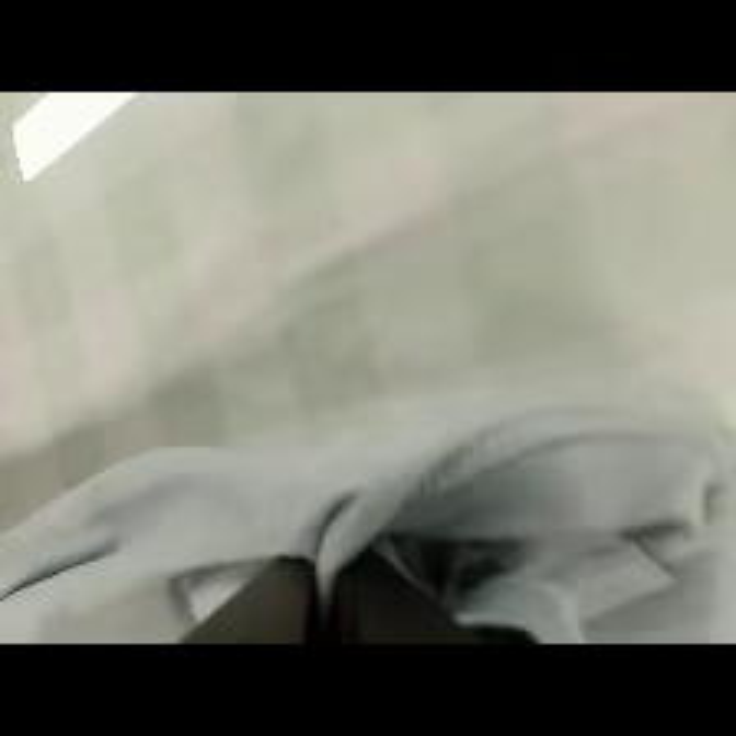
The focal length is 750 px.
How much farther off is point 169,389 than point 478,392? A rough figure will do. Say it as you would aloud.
Eight centimetres
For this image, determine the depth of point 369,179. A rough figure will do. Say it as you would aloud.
Twenty-six centimetres
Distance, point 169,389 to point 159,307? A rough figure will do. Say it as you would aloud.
Four centimetres
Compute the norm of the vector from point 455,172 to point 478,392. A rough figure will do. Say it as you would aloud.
Seven centimetres
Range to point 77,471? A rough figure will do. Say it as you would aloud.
Thirty-seven centimetres
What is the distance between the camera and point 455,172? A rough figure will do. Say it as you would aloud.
Twenty-four centimetres
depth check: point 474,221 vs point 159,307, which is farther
Point 159,307
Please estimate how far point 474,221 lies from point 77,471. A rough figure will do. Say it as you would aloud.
Twenty-three centimetres
